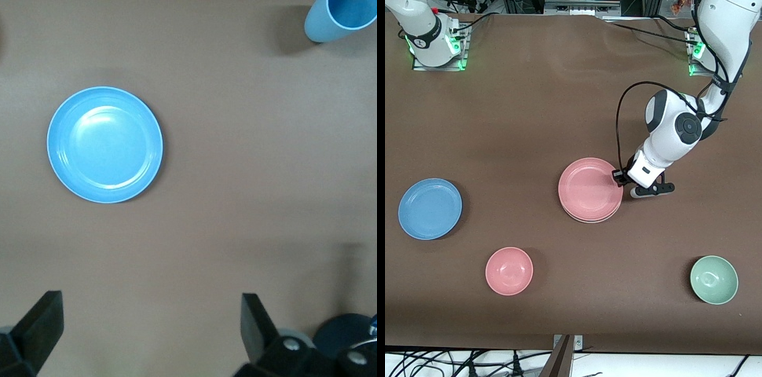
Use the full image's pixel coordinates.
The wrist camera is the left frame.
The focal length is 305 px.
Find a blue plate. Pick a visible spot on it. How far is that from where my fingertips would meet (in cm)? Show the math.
Where the fingertips would meet: pixel (154, 300), depth ≈ 16.4 cm
Blue plate: pixel (104, 145), depth ≈ 54.1 cm
Ahead = object depth - fingertip depth = 54.1 - 16.4 = 37.7 cm
Right of the fingertips ≈ -11.4 cm
Down from the fingertips ≈ -14.0 cm
Straight-line distance = √(ahead² + right² + down²) = √(37.7² + (-11.4)² + (-14.0)²) = 41.8 cm
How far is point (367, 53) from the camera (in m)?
0.514
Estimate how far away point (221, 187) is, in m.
0.557
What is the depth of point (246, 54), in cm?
51.6
